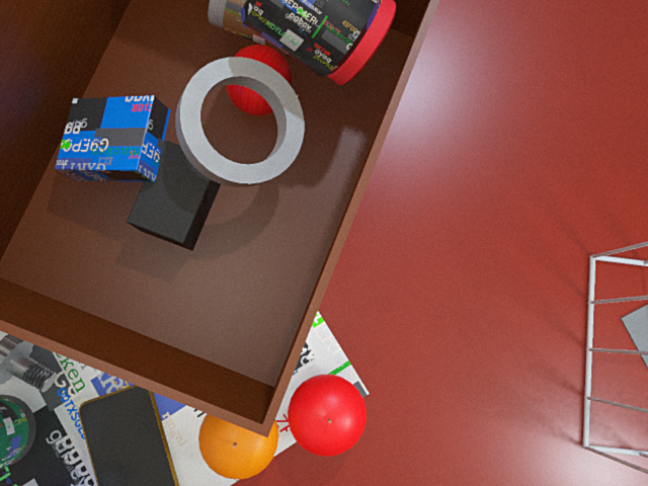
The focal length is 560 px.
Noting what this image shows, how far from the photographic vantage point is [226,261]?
54.9 centimetres

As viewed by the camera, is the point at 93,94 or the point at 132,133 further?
the point at 93,94

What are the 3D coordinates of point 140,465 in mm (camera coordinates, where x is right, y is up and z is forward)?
(-167, -203, 511)

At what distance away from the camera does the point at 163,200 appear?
1.656 ft

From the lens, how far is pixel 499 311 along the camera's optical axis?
560 millimetres

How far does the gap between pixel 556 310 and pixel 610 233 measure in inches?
3.96

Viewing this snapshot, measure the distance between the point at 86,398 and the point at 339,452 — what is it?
242mm

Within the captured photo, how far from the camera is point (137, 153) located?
0.48 m

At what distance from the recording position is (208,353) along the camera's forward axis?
21.05 inches

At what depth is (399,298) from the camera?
1.827 ft

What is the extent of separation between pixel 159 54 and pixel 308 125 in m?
0.17

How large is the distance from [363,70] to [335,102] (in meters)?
0.05

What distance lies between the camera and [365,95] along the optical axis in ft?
1.92

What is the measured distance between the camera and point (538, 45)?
1.994ft

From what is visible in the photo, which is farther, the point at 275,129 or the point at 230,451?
the point at 275,129

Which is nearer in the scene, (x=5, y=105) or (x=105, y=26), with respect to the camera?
(x=5, y=105)

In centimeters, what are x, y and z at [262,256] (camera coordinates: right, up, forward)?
(-6.0, -1.3, 55.2)

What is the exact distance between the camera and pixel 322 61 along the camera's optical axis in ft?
1.50

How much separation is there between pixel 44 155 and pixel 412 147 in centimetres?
36.4

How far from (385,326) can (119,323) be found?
0.838 ft

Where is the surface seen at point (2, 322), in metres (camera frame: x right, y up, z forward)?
(-0.184, -0.045, 0.320)
